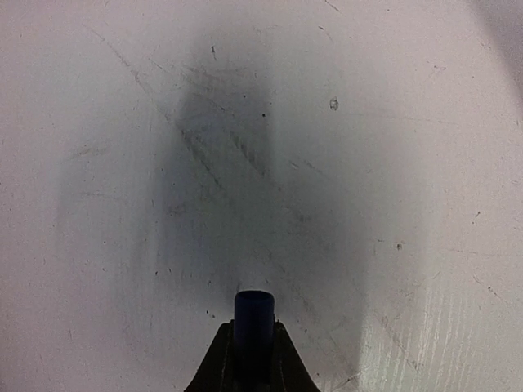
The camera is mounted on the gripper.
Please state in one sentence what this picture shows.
The picture shows a dark blue cylindrical object between dark gripper parts at the bottom edge, in front of a pale, scuffed surface.
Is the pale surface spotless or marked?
The pale surface is marked with scuffs, scratches and small dark specks.
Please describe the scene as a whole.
A pale surface fills most of the view, bearing scuffs, scratches and small specks, with soft shadows falling across it. At the bottom centre, a dark blue cylindrical object appears between dark gripper parts. No other distinct objects are apparent.
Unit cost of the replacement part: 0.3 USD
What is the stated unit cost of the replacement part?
0.3 USD
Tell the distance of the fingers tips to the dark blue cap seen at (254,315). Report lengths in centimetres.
About 3 centimeters.
